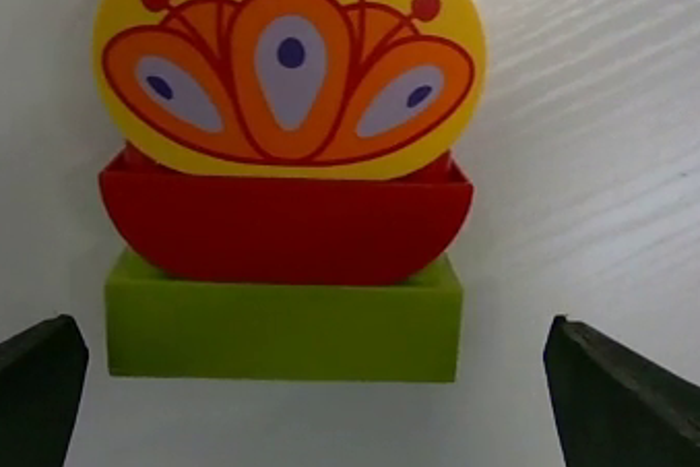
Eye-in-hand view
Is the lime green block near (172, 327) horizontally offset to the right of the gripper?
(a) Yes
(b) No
(b) No

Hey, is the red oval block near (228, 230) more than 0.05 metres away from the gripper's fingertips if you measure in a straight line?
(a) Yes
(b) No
(b) No

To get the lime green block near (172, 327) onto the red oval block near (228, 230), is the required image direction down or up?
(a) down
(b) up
(b) up

